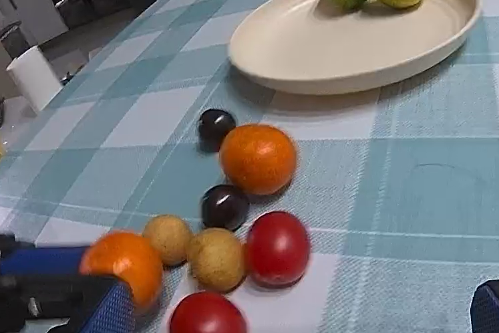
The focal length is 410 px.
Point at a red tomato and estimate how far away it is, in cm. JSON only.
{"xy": [278, 241], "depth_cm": 16.3}
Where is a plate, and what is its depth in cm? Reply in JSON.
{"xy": [300, 45], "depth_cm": 32.4}
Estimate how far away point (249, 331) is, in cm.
16.3
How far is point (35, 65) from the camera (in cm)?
60.9
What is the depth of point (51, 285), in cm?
12.7
